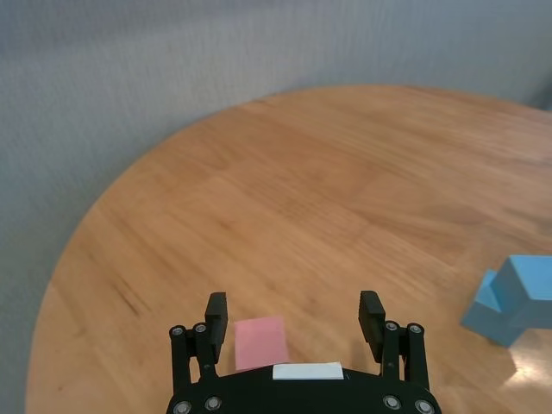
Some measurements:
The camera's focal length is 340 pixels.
How do the pink cube near (260, 342) and the point at (312, 169) compare, which is closer to the camera? Answer: The pink cube near (260, 342).
Tell me the distance from the camera to the point at (145, 125). I need it in cm. Answer: Around 43.7cm.
Tell me the distance between the point at (323, 228) and the pink cube near (260, 342). I need it in cm. Answer: Around 13.3cm.
hey which is further back, the point at (76, 265) or the point at (304, 191) Answer: The point at (304, 191).
I'd like to know which is nearer the camera: the point at (323, 228) or the point at (269, 341). Answer: The point at (269, 341).
